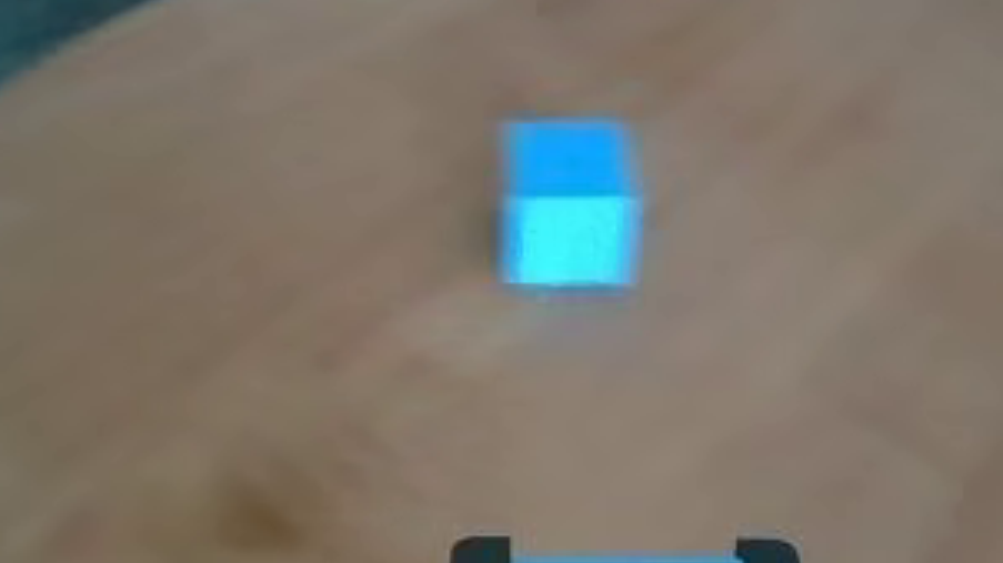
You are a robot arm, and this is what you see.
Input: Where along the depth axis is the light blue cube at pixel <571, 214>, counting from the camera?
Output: About 32.4 centimetres
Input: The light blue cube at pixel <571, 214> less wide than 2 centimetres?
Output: Nope
